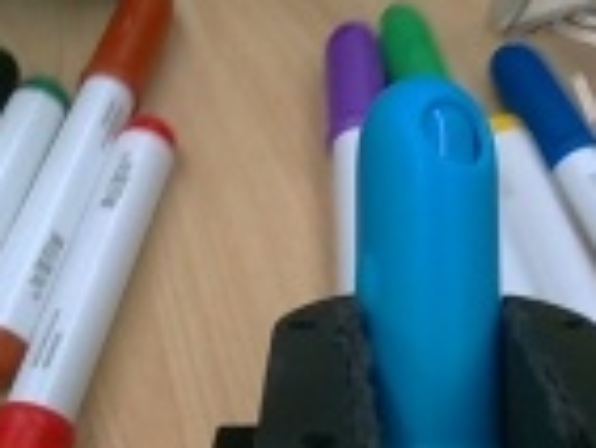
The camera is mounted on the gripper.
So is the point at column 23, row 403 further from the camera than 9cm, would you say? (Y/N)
Y.
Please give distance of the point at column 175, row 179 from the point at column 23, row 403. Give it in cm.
Straight line: 8.2cm.
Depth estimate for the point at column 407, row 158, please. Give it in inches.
Looks like 4.2in.
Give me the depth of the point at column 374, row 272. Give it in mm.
Depth: 103mm.
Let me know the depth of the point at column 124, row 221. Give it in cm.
Looks like 21.9cm.
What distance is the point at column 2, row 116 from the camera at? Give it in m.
Around 0.243m.
